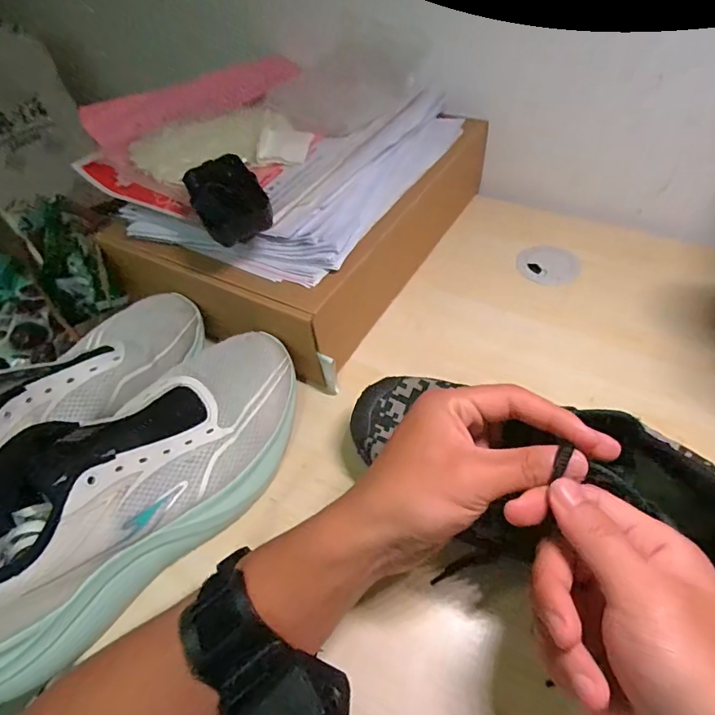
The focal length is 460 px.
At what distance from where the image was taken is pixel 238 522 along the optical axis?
339 millimetres

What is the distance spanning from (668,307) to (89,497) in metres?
0.503

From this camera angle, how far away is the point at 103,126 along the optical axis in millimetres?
444

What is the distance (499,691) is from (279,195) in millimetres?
385

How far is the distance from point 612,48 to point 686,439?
37.3cm

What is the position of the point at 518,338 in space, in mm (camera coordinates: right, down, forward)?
(149, -18, 426)

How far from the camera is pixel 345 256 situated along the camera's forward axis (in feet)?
1.226

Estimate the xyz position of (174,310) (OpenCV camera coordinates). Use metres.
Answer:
(-0.160, -0.041, 0.403)

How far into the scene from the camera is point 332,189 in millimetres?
413

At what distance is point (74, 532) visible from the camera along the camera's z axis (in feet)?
0.834

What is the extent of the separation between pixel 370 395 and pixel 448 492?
0.424ft

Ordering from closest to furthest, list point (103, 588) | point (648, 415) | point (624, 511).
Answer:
point (624, 511)
point (103, 588)
point (648, 415)

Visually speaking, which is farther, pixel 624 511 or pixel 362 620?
pixel 362 620

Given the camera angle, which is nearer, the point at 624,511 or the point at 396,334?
the point at 624,511

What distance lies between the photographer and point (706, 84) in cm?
41.3

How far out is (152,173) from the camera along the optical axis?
0.432 meters

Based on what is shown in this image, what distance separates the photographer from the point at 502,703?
257 mm

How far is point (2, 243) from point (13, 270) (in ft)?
0.423

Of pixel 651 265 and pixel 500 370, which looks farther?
pixel 651 265

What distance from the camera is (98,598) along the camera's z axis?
0.911ft

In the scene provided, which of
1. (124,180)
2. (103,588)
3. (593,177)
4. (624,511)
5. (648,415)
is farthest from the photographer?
(593,177)

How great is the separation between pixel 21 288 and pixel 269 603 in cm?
109.3

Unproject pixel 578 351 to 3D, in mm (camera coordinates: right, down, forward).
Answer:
(199, -6, 416)
